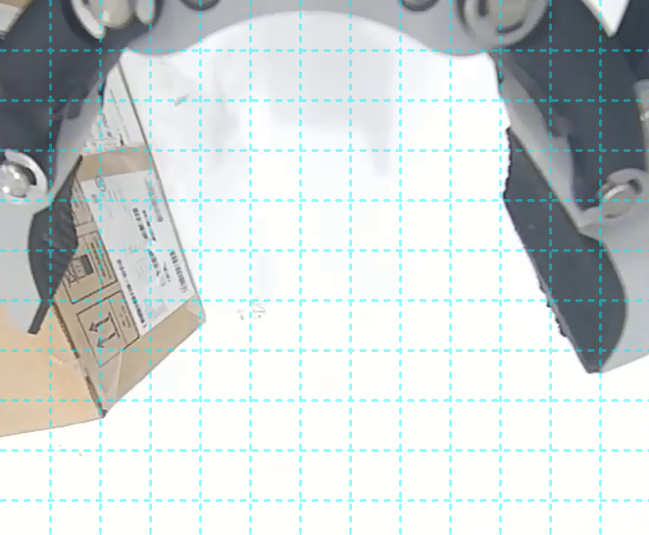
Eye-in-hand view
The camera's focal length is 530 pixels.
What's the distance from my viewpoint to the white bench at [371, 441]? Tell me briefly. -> I'd say 17.1 inches.
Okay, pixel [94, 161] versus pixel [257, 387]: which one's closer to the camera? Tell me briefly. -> It's pixel [94, 161].
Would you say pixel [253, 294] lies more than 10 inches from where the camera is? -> yes
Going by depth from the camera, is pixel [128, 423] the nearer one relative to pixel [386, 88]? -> no
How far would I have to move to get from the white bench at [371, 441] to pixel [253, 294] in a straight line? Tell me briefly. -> 6.3 inches or so.
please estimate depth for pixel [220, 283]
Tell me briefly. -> Depth: 16.8 inches.
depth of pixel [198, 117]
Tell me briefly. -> 15.7 inches, roughly.
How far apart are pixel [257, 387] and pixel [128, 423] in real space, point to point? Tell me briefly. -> Approximately 5.5 inches.
